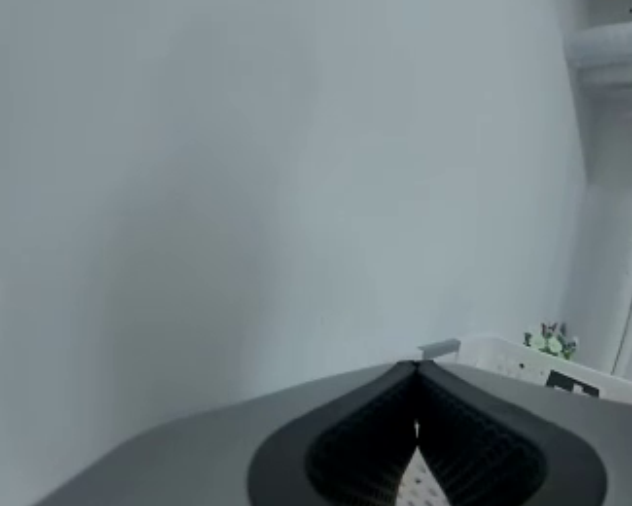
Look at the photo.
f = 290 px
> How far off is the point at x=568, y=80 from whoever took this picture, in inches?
About 30.2 in.
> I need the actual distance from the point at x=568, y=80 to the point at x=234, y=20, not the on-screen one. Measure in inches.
About 49.4 in.
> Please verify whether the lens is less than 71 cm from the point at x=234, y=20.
Yep.
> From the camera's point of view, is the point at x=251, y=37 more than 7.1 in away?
Yep.
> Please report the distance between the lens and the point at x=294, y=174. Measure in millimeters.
About 452 mm.
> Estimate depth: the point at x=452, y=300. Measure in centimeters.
About 67.9 cm.
